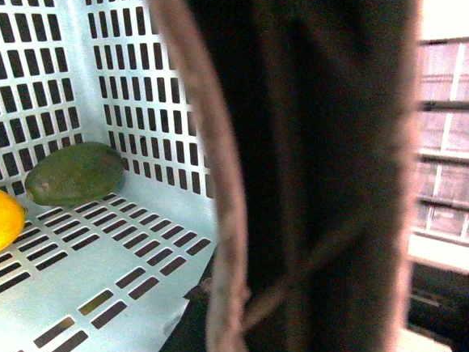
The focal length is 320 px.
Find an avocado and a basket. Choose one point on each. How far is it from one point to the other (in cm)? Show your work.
Avocado: pixel (82, 173), depth ≈ 29.2 cm
Basket: pixel (58, 68), depth ≈ 29.4 cm
Offset in the image plane ≈ 9.9 cm
Depth offset = 29.4 − 29.2 = 0.2 cm
Total distance = √(offset in the image plane² + depth offset²) = √(9.9² + 0.2²) = 9.9 cm
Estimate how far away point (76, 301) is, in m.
0.215
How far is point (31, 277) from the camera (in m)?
0.232
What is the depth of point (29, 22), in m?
0.266
